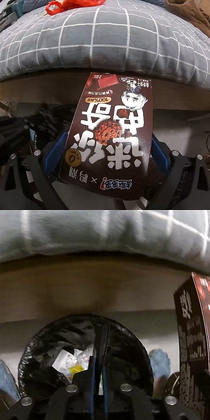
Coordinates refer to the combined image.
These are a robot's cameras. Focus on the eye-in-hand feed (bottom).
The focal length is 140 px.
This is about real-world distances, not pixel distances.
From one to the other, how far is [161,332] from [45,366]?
19.08 inches

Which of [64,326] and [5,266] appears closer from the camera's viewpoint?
[5,266]

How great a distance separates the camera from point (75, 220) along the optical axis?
0.233 ft

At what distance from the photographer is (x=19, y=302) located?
0.602 feet

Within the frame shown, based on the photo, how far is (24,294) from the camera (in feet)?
0.544

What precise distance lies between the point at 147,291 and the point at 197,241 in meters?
0.133

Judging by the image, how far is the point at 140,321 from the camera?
585mm

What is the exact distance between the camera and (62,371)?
0.412m

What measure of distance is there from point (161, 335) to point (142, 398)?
1.883ft

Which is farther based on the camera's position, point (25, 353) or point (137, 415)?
point (25, 353)

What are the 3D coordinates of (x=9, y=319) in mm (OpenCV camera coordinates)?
(-186, 5, 236)

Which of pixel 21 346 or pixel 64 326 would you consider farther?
pixel 21 346

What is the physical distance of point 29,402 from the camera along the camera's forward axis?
2.34 inches

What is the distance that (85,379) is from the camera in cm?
8.7

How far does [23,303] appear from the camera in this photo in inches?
7.45

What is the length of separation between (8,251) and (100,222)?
0.061 m

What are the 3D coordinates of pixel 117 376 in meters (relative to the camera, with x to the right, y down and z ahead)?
(0.009, 0.041, 0.090)
